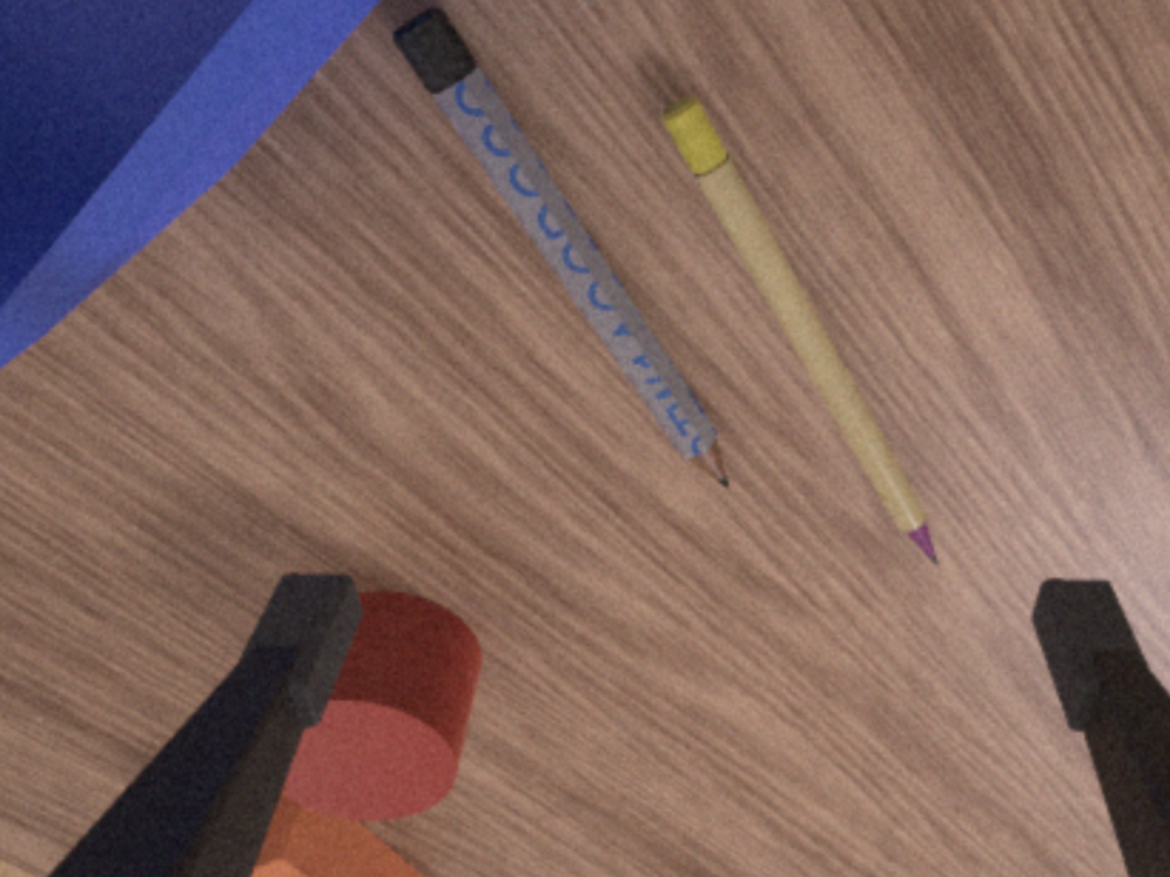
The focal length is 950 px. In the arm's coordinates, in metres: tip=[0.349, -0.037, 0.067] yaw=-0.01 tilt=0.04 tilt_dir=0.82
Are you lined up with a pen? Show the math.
Pen: at (792, 311)
Going straight down, the gripper lands at: (694, 313)
Gap right in the image ≈ 0.021 m
Gap up in the image ≈ 0.005 m
Image right, in the arm's axes = (cos(yaw), sin(yaw)) = (cos(-0.01), sin(-0.01)) = (1.000, -0.010)
Image up, in the arm's axes = (-sin(yaw), cos(yaw)) = (0.010, 1.000)
Move = gap right · image right + gap up · image up = 0.021 · (1.000, -0.010) + 0.005 · (0.010, 1.000) = (0.021, 0.005) m
Goal = tip + move = (0.349, -0.037) + (0.021, 0.005) = (0.370, -0.032) m
Length of the move = √(0.021² + 0.005²) = 0.022 m
Lined up (within 0.02 m)? 0.022 ≥ 0.02, so no
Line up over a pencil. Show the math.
Pencil: at (556, 229)
Going straight down, the gripper lands at: (694, 313)
Gap right in the image ≈ -0.028 m
Gap up in the image ≈ 0.026 m
Image right, in the arm's axes = (cos(yaw), sin(yaw)) = (cos(-0.01), sin(-0.01)) = (1.000, -0.010)
Image up, in the arm's axes = (-sin(yaw), cos(yaw)) = (0.010, 1.000)
Move = gap right · image right + gap up · image up = -0.028 · (1.000, -0.010) + 0.026 · (0.010, 1.000) = (-0.028, 0.026) m
Goal = tip + move = (0.349, -0.037) + (-0.028, 0.026) = (0.321, -0.011) m
Length of the move = √((-0.028)² + 0.026²) = 0.038 m
Lined up before the move (within 0.02 m)? 0.038 ≥ 0.02, so no
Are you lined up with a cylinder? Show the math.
Cylinder: at (391, 713)
Going straight down, the gripper lands at: (694, 313)
Gap right in the image ≈ -0.073 m
Gap up in the image ≈ -0.091 m
Image right, in the arm's axes = (cos(yaw), sin(yaw)) = (cos(-0.01), sin(-0.01)) = (1.000, -0.010)
Image up, in the arm's axes = (-sin(yaw), cos(yaw)) = (0.010, 1.000)
Move = gap right · image right + gap up · image up = -0.073 · (1.000, -0.010) + (-0.091) · (0.010, 1.000) = (-0.074, -0.090) m
Goal = tip + move = (0.349, -0.037) + (-0.074, -0.090) = (0.275, -0.127) m
Length of the move = √((-0.074)² + (-0.090)²) = 0.117 m
Lined up (within 0.02 m)? 0.117 ≥ 0.02, so no
